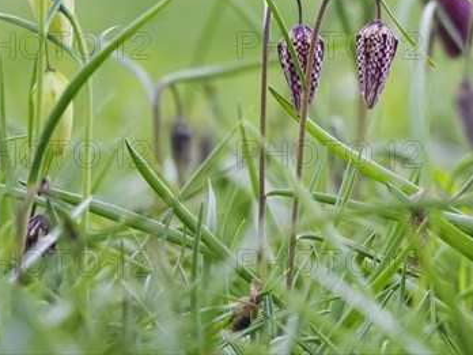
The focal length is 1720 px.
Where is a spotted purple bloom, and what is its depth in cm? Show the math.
Location: (302, 51)
Opposite edges: (299, 113), (302, 25)
Apparent size = sqrt((302 - 299)^2 + (113 - 25)^2) = 88 px
True size: about 3.7 cm
Distance from the camera = focal length * true size / apparent size = 1720 * 3.7 / 88 = 72.3 cm
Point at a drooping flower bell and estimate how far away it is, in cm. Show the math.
Location: (374, 59)
Opposite edges: (369, 108), (378, 19)
Apparent size = sqrt((378 - 369)^2 + (108 - 19)^2) = 89 px
True size: about 3.7 cm
Distance from the camera = focal length * true size / apparent size = 1720 * 3.7 / 89 = 71.5 cm
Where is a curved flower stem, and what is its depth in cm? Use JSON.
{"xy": [307, 99], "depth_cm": 69.8}
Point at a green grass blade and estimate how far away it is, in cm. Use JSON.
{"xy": [83, 80], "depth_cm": 64.6}
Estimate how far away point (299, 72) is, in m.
0.69
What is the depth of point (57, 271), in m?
0.70
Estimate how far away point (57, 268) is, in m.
0.70
